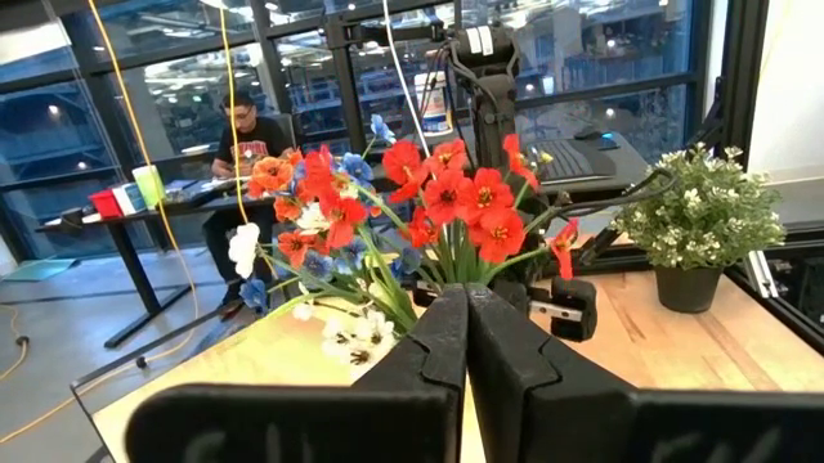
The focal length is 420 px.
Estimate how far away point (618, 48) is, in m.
3.09
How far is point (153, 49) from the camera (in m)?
3.29
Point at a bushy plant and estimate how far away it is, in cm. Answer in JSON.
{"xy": [697, 226], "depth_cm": 50.5}
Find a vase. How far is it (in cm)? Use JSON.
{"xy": [688, 287], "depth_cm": 55.9}
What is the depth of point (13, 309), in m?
3.11
